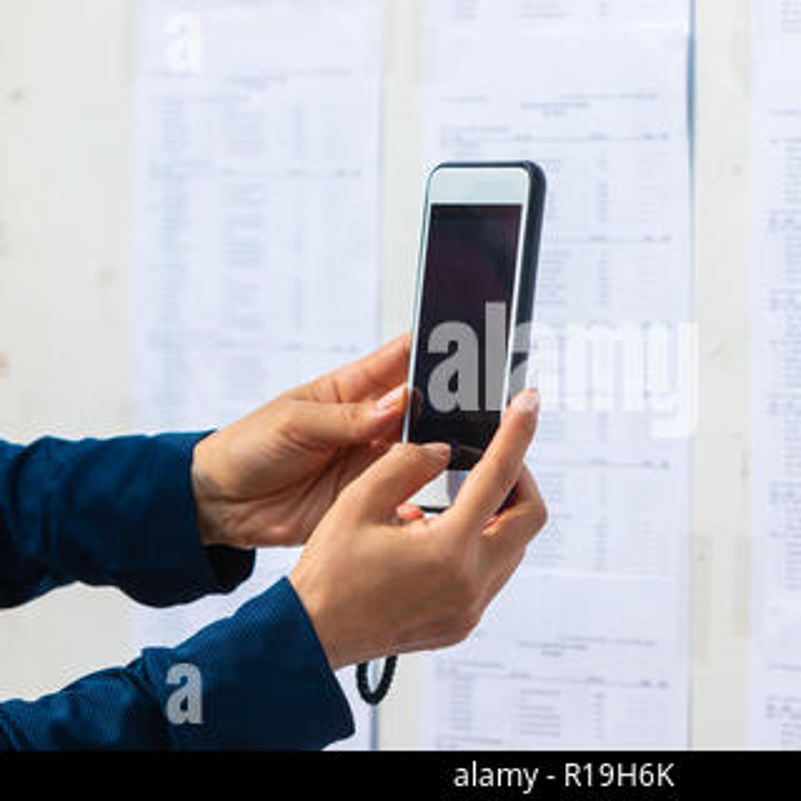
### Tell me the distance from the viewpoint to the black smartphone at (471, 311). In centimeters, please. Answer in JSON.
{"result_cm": 62.3}

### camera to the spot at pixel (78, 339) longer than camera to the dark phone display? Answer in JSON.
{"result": true}

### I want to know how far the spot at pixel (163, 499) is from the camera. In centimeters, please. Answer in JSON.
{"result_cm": 64.7}

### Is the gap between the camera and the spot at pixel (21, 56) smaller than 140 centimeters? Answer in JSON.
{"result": true}

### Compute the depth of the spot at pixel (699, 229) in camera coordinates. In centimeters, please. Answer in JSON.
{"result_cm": 72.6}

